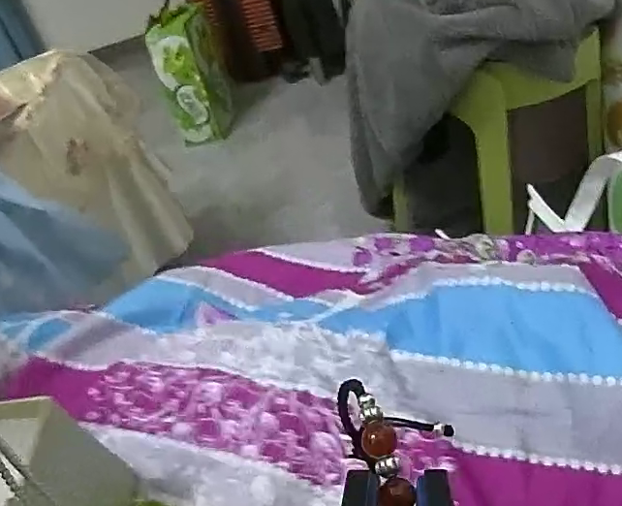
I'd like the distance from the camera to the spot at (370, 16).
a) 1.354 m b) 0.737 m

b)

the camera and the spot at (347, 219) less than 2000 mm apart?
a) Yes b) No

a)

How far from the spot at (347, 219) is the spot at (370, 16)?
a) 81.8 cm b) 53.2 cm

b)

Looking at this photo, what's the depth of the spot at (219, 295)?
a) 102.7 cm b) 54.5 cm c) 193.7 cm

b)

